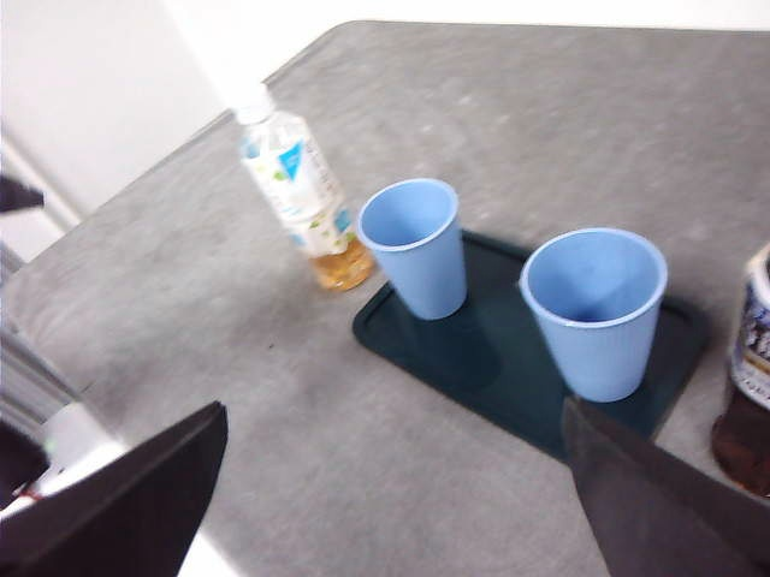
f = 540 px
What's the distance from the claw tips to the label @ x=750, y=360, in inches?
8.3
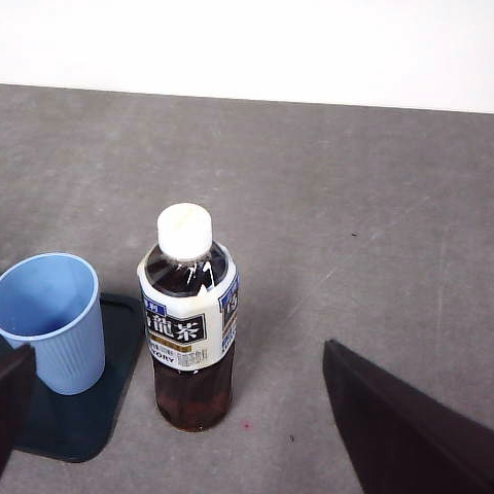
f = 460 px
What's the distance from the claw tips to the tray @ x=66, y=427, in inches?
11.7
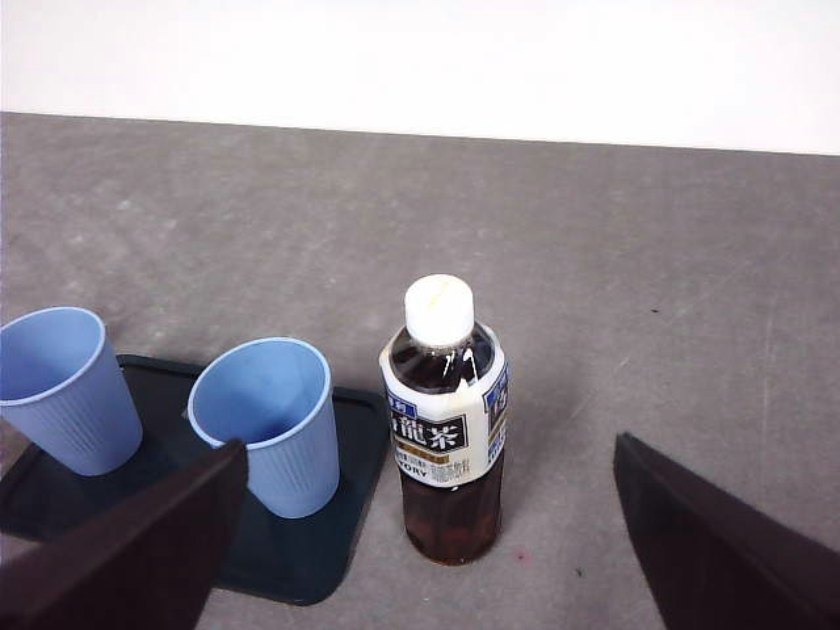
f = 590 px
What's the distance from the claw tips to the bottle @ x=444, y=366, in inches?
5.6
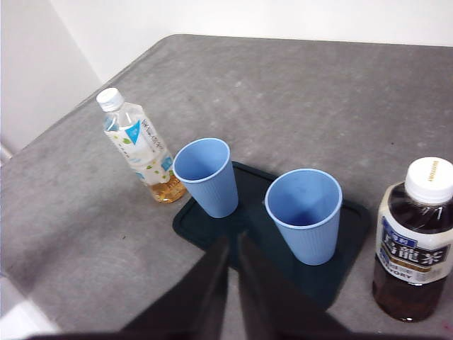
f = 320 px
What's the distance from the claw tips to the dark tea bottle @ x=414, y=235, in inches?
6.9
